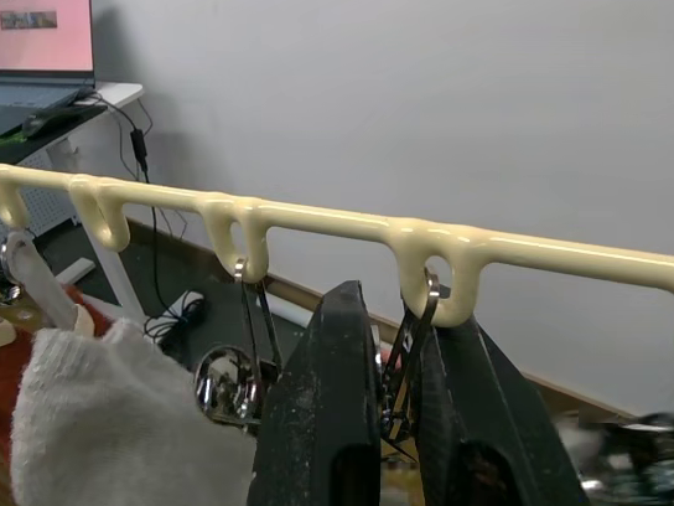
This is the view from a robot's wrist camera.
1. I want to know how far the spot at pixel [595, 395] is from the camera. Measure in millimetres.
It's 893 mm away.
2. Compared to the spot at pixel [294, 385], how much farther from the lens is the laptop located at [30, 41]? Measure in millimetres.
Around 981 mm deeper.
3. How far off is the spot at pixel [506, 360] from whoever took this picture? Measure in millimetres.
The camera is 72 mm from the spot at pixel [506, 360].
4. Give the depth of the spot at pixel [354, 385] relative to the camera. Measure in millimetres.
Its depth is about 66 mm.
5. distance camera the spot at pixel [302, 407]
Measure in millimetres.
Roughly 65 mm.
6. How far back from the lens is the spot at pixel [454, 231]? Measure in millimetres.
Its depth is about 73 mm.
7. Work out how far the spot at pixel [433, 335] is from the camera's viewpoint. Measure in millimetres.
Approximately 78 mm.
